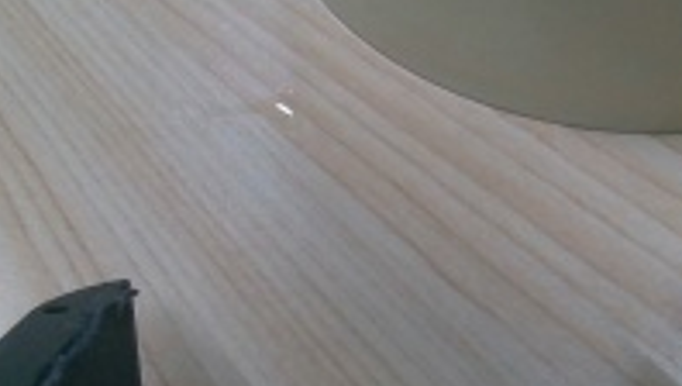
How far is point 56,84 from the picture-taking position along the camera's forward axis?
0.450 ft

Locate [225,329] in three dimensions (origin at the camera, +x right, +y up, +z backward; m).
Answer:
(-0.017, -0.020, -0.109)

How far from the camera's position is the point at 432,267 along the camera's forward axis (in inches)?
4.50

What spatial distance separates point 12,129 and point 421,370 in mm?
82

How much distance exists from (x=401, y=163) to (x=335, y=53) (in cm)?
2.8

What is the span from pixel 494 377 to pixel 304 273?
0.105 feet

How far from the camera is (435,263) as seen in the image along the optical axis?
4.51 inches

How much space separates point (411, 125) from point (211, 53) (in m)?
0.040

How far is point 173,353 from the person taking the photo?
0.107 metres

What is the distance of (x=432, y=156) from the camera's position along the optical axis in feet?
0.414

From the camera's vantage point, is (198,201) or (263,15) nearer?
(198,201)

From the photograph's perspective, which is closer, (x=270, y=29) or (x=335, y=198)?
(x=335, y=198)

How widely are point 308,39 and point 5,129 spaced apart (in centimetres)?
5.6

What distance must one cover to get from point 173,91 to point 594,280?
0.257 feet

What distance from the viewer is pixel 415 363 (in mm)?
105

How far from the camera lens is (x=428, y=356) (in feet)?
0.346

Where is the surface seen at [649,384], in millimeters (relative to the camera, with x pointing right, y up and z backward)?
(44, -27, -102)

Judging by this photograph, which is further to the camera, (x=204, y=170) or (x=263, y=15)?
(x=263, y=15)

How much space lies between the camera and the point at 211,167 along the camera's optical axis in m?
0.126

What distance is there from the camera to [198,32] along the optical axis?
14.4cm

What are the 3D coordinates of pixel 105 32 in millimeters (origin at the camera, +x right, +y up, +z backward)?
(-44, 30, -144)
